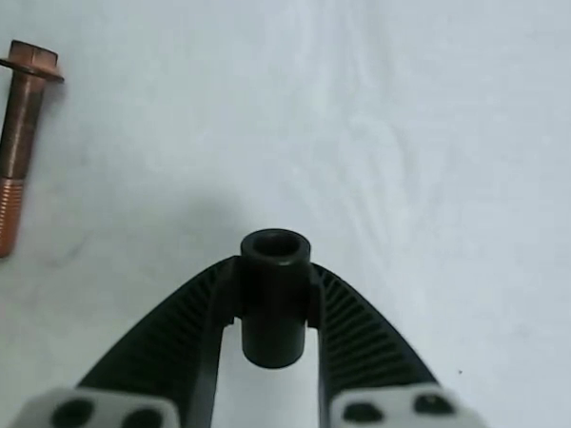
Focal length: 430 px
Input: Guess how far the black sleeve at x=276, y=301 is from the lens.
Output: That's 119 millimeters.
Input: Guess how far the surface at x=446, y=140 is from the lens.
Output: That's 149 millimeters.
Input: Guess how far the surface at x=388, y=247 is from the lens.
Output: That's 152 millimeters.
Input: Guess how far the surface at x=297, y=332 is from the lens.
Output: That's 128 millimeters.
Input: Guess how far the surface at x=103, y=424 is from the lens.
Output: That's 70 millimeters.
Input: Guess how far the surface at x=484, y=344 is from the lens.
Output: That's 152 millimeters.
